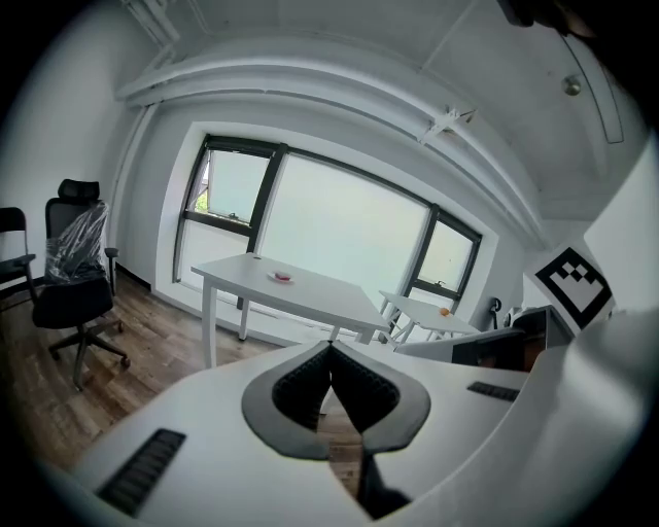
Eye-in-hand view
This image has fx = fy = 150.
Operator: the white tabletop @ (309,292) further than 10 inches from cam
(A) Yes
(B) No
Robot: (A)
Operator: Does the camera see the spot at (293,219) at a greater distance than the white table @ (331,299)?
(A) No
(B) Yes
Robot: (B)
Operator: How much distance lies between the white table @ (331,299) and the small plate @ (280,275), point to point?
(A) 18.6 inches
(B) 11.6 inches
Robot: (B)
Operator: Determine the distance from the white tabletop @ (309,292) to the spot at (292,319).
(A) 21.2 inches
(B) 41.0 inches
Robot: (B)
